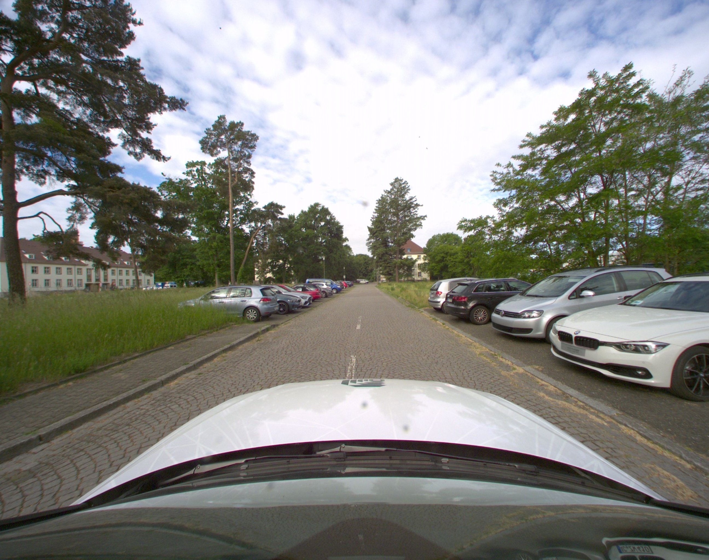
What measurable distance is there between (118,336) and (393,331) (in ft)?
21.3

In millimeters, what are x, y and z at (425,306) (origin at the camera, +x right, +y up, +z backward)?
(3518, -1488, -14159)

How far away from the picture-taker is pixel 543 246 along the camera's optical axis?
14167 mm

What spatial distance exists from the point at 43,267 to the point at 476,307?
12176 centimetres

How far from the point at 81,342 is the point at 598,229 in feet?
52.7

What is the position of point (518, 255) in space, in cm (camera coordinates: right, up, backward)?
(756, 109, -1263)

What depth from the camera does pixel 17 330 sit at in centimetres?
426

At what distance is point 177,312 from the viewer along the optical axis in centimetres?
763

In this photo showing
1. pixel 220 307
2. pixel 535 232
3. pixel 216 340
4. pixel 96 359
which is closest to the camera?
pixel 96 359

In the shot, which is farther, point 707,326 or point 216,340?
point 216,340

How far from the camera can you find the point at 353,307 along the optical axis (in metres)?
15.1

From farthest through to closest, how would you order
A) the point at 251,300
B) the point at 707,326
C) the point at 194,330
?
the point at 251,300, the point at 194,330, the point at 707,326

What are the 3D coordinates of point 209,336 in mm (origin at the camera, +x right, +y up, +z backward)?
(-4211, -1612, -7467)

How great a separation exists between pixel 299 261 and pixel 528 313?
7010 cm

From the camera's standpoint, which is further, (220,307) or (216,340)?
(220,307)

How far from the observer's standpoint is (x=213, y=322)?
8.43 m

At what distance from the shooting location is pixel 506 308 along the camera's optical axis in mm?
6460

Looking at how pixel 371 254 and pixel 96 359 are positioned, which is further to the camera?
pixel 371 254

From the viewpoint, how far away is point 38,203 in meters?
11.2

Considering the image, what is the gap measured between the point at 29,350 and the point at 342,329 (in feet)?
20.7

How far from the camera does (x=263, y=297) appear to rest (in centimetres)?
1077

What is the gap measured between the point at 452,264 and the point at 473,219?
60221 mm

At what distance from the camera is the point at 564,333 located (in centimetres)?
423
